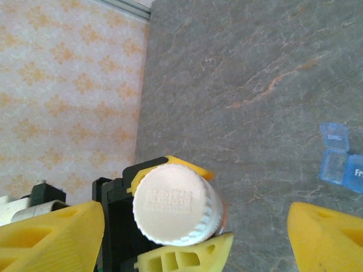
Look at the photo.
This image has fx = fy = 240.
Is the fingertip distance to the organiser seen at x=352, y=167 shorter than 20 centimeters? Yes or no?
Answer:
no
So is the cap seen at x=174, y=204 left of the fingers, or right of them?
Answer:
left
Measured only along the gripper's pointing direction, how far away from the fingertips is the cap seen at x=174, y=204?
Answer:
0.024 meters
